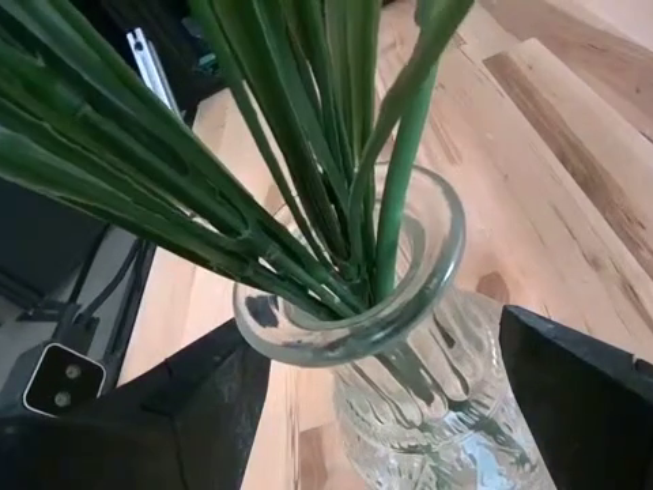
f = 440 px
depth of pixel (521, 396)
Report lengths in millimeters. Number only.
91
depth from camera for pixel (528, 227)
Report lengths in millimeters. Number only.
232
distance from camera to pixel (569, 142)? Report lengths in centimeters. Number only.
25.8
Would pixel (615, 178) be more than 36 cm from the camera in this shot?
no
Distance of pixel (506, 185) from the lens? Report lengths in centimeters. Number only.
25.9
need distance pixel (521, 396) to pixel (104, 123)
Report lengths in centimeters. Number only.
9.4
